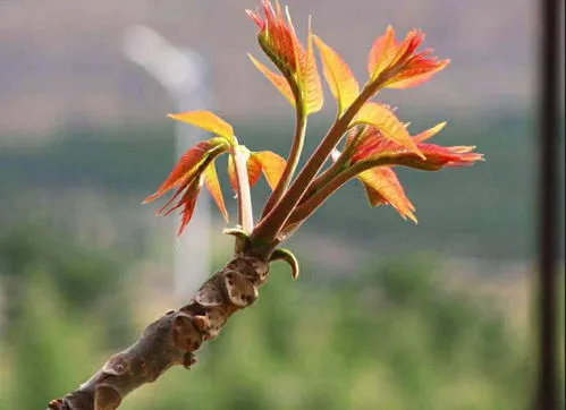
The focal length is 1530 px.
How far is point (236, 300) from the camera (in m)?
0.560
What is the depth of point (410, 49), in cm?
56.3
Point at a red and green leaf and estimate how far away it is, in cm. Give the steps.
Pixel: (310, 77)
Edge pixels: (309, 22), (313, 112)
Size in the image = √((313 − 309)² + (112 − 22)²) = 90 px
Actual size ≈ 3.5 cm
Depth = focal length × actual size / size in the image = 1530 × 3.5 / 90 = 59.5 cm
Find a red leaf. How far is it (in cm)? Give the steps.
Pixel: (189, 165)
Edge pixels: (142, 203), (224, 138)
Size in the image = √((224 − 142)² + (203 − 138)²) = 105 px
Actual size ≈ 4.1 cm
Depth = focal length × actual size / size in the image = 1530 × 4.1 / 105 = 59.7 cm
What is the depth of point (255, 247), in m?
0.570
